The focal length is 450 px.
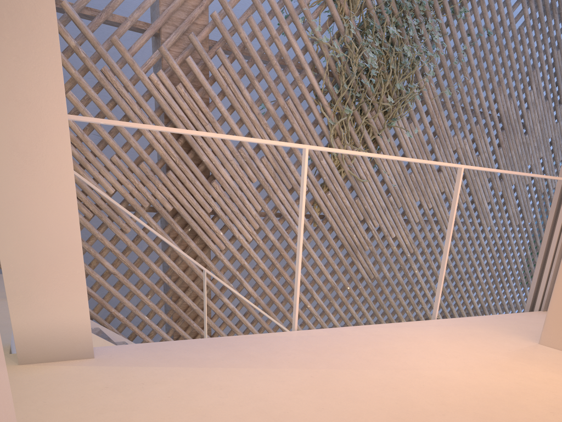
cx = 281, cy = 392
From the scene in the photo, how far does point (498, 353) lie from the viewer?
1220 millimetres

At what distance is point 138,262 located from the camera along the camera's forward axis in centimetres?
239

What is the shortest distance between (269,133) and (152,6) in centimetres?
76

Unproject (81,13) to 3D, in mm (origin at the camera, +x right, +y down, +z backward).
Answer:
(-862, -1637, -1951)

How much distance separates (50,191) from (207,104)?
1.84 m

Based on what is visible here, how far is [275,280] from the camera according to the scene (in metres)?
2.82

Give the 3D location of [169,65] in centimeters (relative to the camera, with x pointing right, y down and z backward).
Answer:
(-52, -153, -212)

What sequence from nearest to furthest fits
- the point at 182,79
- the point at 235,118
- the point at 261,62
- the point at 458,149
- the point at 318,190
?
the point at 182,79
the point at 261,62
the point at 318,190
the point at 458,149
the point at 235,118

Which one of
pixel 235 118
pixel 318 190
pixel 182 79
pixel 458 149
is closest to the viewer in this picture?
pixel 182 79

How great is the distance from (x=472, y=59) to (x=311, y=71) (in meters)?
1.38

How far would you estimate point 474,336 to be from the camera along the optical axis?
54.5 inches

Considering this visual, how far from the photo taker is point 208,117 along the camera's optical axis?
228 cm

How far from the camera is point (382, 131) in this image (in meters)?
2.85

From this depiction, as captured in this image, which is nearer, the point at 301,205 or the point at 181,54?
the point at 301,205

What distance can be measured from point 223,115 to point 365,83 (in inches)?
35.2

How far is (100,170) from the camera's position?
2096mm

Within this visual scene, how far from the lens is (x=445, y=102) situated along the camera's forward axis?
10.2ft

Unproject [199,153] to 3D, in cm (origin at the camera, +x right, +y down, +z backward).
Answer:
(-42, -122, -231)

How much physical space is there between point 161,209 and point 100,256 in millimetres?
393

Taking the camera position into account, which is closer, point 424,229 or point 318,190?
point 318,190

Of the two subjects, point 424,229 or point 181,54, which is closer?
point 181,54

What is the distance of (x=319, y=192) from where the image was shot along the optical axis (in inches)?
110

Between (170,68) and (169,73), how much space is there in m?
0.02
